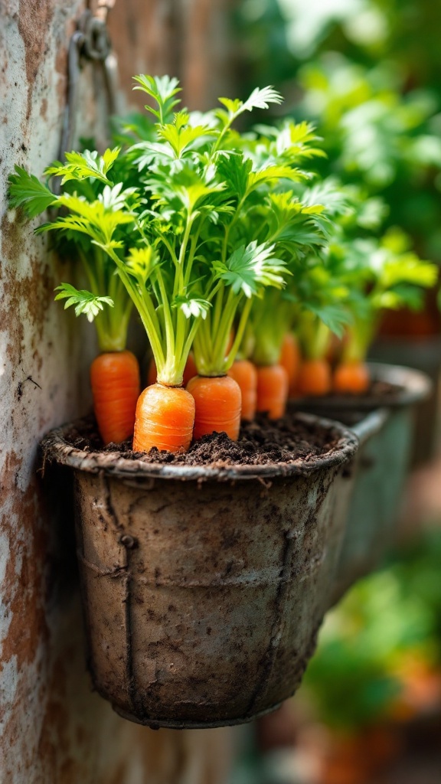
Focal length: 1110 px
The carrot root crown near (115, 393) is bigger or the bucket rim near (197, 472) is bigger?
(A) the bucket rim
(B) the carrot root crown
=> (A) the bucket rim
Can you estimate how wide the carrot root crown near (115, 393) actually is?
(A) 8 mm
(B) 32 mm
(C) 16 mm
=> (B) 32 mm
Looking at the picture, what's the actual width of the hanging planter near (202, 577)?
(A) 883 mm
(B) 201 mm
(C) 422 mm
=> (B) 201 mm
